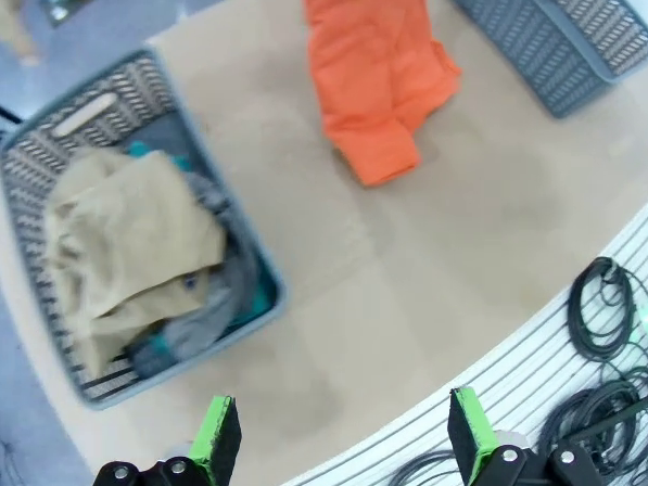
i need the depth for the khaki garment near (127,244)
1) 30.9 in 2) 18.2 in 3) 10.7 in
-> 3
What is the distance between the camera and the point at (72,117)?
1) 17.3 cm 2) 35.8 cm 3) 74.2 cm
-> 2
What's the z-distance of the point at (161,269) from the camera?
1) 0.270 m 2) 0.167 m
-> 1
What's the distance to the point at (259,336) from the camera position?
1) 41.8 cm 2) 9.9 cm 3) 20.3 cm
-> 1
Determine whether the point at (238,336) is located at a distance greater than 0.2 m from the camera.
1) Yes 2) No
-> 1
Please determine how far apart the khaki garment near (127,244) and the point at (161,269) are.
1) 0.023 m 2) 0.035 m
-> 2
